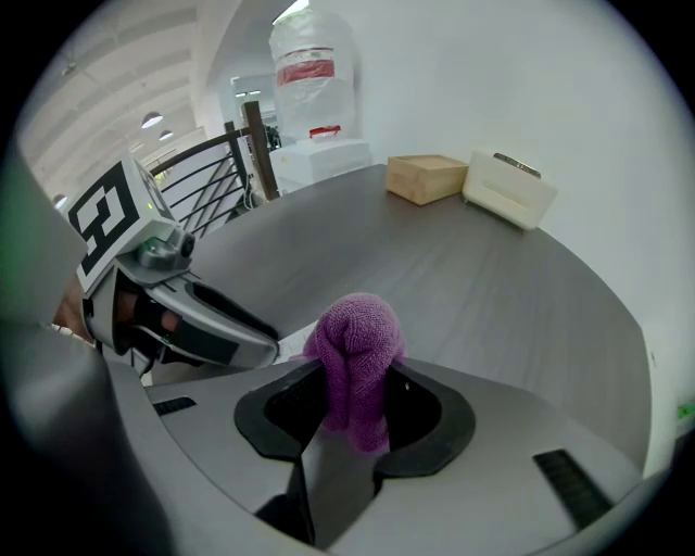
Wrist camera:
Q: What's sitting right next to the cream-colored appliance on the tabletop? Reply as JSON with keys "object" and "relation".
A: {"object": "light wooden box", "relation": "next to"}
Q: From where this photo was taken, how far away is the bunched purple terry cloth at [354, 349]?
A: About 3.4 inches
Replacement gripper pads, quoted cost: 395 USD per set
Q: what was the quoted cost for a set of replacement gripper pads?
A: The quoted cost was 395 USD per set.
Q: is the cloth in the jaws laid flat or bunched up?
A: bunched up
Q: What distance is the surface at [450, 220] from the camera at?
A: About 11.7 inches
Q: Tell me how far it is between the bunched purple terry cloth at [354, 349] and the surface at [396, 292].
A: About 4.7 inches
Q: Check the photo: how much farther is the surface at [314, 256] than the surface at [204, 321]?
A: About 6.2 inches
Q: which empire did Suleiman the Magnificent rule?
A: the Ottoman Empire
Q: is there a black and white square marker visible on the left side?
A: yes
